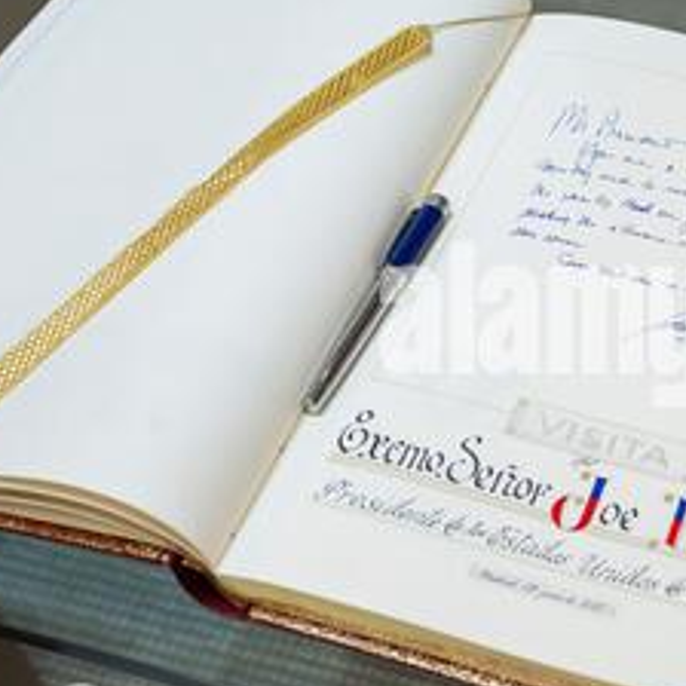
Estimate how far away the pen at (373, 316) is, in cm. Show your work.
Edge pixels: (443, 195), (303, 410)
Actual span across the view: about 9.4 cm
Apparent span = sqrt((443 - 303)^2 + (410 - 195)^2) = 257 px
Focal length: about 1430 px
Distance = focal length * actual span / apparent span = 1430 * 9.4 / 257 = 52.3 cm
